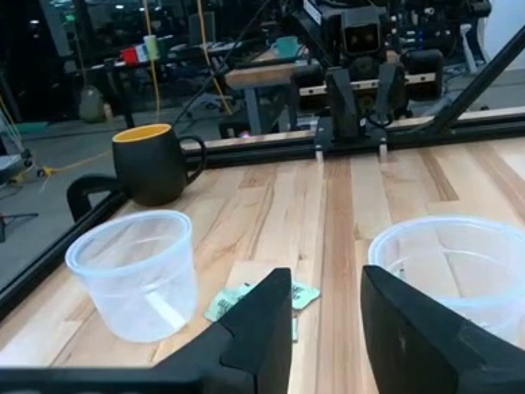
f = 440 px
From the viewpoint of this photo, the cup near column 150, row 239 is 41.4 centimeters away.
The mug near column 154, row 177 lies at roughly 62.7 centimeters from the camera.
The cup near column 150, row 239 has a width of 8.8 centimeters.
